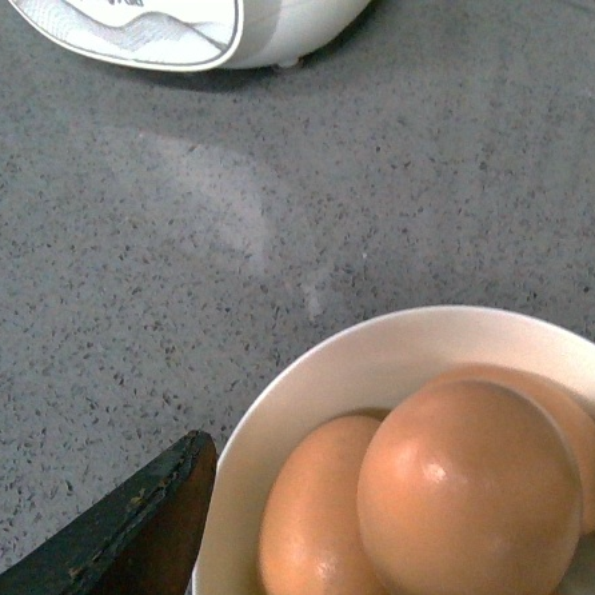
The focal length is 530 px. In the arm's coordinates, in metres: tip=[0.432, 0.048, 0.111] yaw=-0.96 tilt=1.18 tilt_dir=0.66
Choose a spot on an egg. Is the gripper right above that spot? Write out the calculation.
Egg: at (470, 486)
Where the gripper would land: (419, 446)
Error right in the picture ≈ 0.008 m
Error up in the picture ≈ -0.011 m
Picture right, in the arm's axes = (cos(yaw), sin(yaw)) = (cos(-0.96), sin(-0.96)) = (0.574, -0.819)
Picture up, in the arm's axes = (-sin(yaw), cos(yaw)) = (0.819, 0.574)
Move = error right × picture right + error up × picture up = 0.008 × (0.574, -0.819) + (-0.011) × (0.819, 0.574) = (-0.004, -0.013) m
Goal = tip + move = (0.432, 0.048) + (-0.004, -0.013) = (0.428, 0.035) m
Length of the move = √((-0.004)² + (-0.013)²) = 0.014 m
Lined up (within 0.02 m)? 0.014 < 0.02, so yes
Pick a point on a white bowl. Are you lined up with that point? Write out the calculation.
White bowl: at (398, 347)
Where the gripper would land: (419, 446)
Error right in the picture ≈ -0.005 m
Error up in the picture ≈ 0.040 m
Picture right, in the arm's axes = (cos(yaw), sin(yaw)) = (cos(-0.96), sin(-0.96)) = (0.574, -0.819)
Picture up, in the arm's axes = (-sin(yaw), cos(yaw)) = (0.819, 0.574)
Move = error right × picture right + error up × picture up = -0.005 × (0.574, -0.819) + 0.040 × (0.819, 0.574) = (0.030, 0.027) m
Goal = tip + move = (0.432, 0.048) + (0.030, 0.027) = (0.462, 0.075) m
Length of the move = √(0.030² + 0.027²) = 0.040 m
Lined up (within 0.02 m)? 0.040 ≥ 0.02, so no
